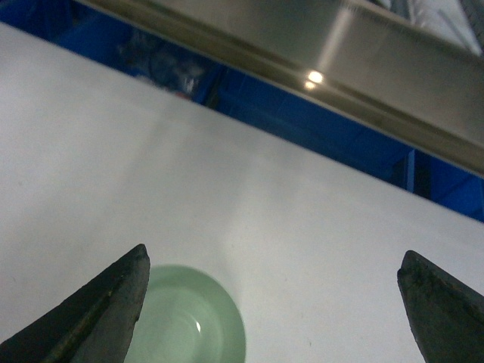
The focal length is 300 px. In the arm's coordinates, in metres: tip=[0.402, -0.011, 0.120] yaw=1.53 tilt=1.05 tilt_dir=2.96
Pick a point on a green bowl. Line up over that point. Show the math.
Green bowl: at (188, 324)
Going straight down, the gripper lands at: (205, 317)
Offset right in the picture ≈ -0.014 m
Offset up in the picture ≈ -0.006 m
Picture right, in the arm's axes = (cos(yaw), sin(yaw)) = (cos(1.53), sin(1.53)) = (0.041, 0.999)
Picture up, in the arm's axes = (-sin(yaw), cos(yaw)) = (-0.999, 0.041)
Move = offset right * picture right + offset up * picture up = -0.014 * (0.041, 0.999) + (-0.006) * (-0.999, 0.041) = (0.005, -0.014) m
Target = tip + move = (0.402, -0.011) + (0.005, -0.014) = (0.407, -0.025) m
Distance to move = sqrt(0.005^2 + (-0.014)^2) = 0.015 m
Lined up to begin with (within 0.02 m)? 0.015 < 0.02, so yes
